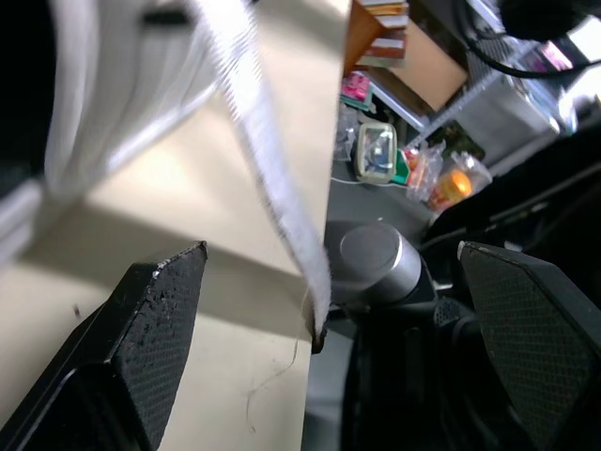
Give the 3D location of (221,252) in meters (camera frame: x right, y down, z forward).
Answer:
(-0.028, 0.009, 0.129)

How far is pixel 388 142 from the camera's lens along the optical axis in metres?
1.503

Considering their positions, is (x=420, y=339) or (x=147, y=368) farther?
(x=420, y=339)

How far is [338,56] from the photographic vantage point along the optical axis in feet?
0.866

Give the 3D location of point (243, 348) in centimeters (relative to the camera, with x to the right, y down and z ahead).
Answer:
(-1.9, 3.9, 11.6)

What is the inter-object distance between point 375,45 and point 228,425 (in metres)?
1.357

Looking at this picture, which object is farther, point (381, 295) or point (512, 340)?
point (381, 295)

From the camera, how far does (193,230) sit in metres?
0.127

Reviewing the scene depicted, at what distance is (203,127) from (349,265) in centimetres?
23.3

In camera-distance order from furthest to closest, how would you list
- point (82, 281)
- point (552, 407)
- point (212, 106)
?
point (212, 106) → point (82, 281) → point (552, 407)

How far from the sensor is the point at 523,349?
7.5 centimetres

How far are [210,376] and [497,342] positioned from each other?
3.01 inches

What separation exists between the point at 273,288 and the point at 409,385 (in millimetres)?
185

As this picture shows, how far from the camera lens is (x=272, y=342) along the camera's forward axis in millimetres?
123

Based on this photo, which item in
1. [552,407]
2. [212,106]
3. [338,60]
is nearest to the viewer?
[552,407]

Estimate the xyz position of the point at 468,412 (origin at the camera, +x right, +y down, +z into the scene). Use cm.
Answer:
(10.7, 12.2, 23.8)

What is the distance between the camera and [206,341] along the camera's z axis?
11.0 cm

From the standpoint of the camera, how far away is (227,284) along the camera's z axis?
0.406 feet

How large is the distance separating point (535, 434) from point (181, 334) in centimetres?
7.5

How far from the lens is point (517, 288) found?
0.256ft

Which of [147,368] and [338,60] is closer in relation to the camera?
[147,368]

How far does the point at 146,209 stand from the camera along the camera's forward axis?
0.121 metres
